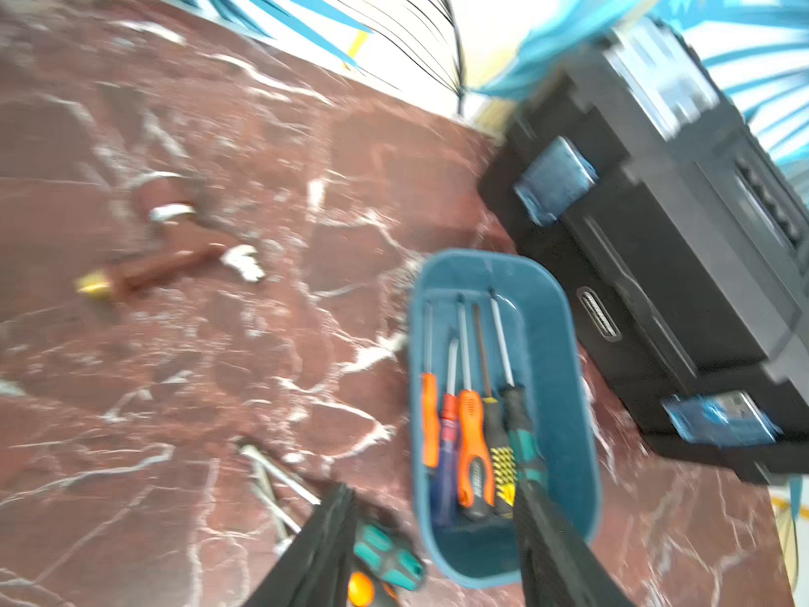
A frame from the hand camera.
Query: Which side of the image centre has room free of the brown tap fitting, left or right?
A. right B. left
Result: A
Query: If a hook dragged the brown tap fitting horizontally until it reached the nearer side edge of the picture, would it move left or right?
A. left B. right
Result: A
